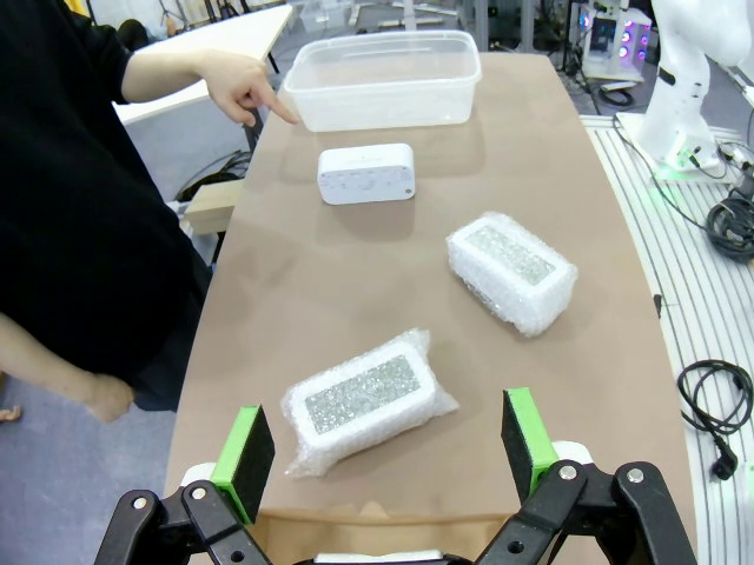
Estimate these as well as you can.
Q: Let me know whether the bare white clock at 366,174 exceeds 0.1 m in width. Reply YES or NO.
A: NO
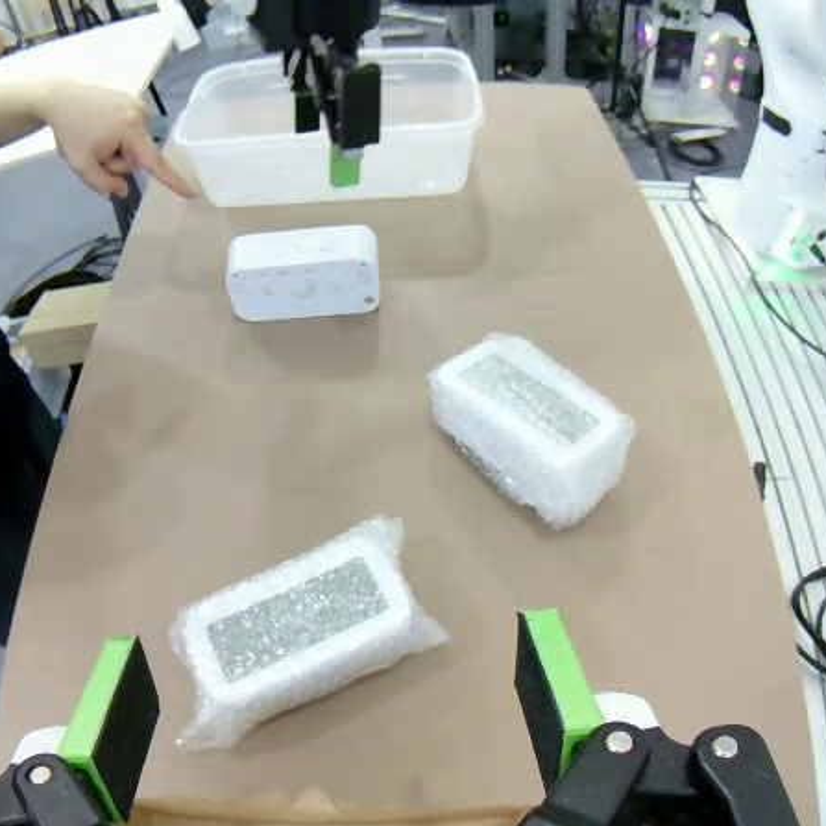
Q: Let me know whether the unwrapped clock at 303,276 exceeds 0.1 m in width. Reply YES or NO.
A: NO
